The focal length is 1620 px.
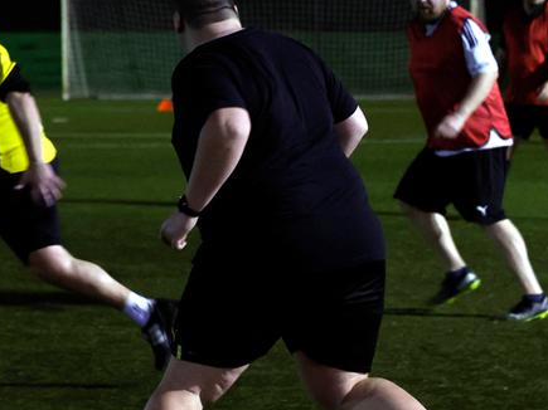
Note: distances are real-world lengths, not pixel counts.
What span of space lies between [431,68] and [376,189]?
6475 mm

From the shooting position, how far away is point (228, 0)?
4.51m

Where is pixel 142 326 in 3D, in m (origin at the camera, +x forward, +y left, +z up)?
(7.10, 0.57, -0.53)

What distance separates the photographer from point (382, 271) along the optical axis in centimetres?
462

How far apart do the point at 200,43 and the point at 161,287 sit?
503 centimetres

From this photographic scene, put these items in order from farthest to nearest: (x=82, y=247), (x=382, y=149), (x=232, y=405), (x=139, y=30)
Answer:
(x=139, y=30) → (x=382, y=149) → (x=82, y=247) → (x=232, y=405)

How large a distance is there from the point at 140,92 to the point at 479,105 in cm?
2260

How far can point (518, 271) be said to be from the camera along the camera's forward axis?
8.18m

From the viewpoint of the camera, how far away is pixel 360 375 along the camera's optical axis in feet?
15.2

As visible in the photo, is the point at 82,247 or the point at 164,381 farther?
the point at 82,247

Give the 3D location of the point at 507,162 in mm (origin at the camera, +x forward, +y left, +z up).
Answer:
(8722, -1257, 228)

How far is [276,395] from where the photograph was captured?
6.58 m

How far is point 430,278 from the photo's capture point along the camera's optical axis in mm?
9567

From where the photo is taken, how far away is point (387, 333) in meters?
7.98

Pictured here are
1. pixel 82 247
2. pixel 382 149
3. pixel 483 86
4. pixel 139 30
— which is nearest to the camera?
pixel 483 86

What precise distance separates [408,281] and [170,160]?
28.0ft

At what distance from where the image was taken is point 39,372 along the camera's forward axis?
23.3ft

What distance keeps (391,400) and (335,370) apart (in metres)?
0.18

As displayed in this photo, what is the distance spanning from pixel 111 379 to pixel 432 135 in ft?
7.40

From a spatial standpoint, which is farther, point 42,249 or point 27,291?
point 27,291

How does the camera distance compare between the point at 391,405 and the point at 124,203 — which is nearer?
the point at 391,405

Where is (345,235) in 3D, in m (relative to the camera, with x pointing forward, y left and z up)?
(4.51, -0.20, -0.09)

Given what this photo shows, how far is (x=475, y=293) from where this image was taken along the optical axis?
9045 millimetres
